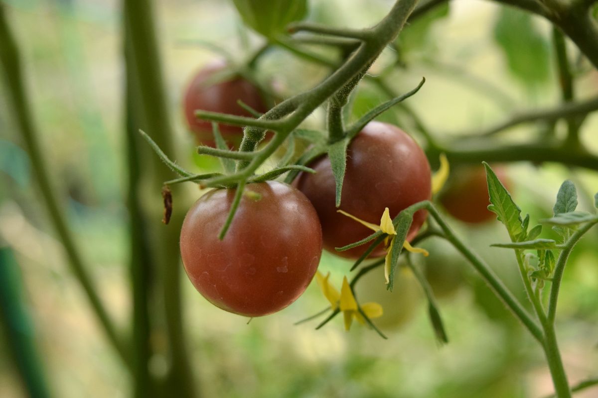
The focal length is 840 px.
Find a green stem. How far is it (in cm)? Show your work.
Pixel: (488, 277)
Edge pixels: (426, 206), (543, 339)
Span in the image = sqrt((543 - 426)^2 + (339 - 206)^2) = 177 px
Actual span ≈ 4.1 cm
Depth = focal length * actual span / span in the image = 840 * 4.1 / 177 = 19.5 cm
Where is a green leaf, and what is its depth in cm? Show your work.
Pixel: (503, 205)
Edge pixels: (484, 161), (519, 239)
Span in the image = sqrt((519 - 484)^2 + (239 - 161)^2) = 85 px
Actual span ≈ 1.9 cm
Depth = focal length * actual span / span in the image = 840 * 1.9 / 85 = 18.8 cm
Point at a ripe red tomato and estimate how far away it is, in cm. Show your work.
Pixel: (252, 248)
Edge pixels: (184, 265), (320, 231)
Span in the image = sqrt((320 - 184)^2 + (265 - 231)^2) = 140 px
Actual span ≈ 3.0 cm
Depth = focal length * actual span / span in the image = 840 * 3.0 / 140 = 18.0 cm
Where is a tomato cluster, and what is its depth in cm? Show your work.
Pixel: (299, 222)
Edge pixels: (191, 281), (424, 155)
Span in the image = sqrt((424 - 191)^2 + (281 - 155)^2) = 265 px
Actual span ≈ 5.8 cm
Depth = focal length * actual span / span in the image = 840 * 5.8 / 265 = 18.4 cm
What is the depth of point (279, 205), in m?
0.182
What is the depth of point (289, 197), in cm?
18.5
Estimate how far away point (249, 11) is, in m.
0.227
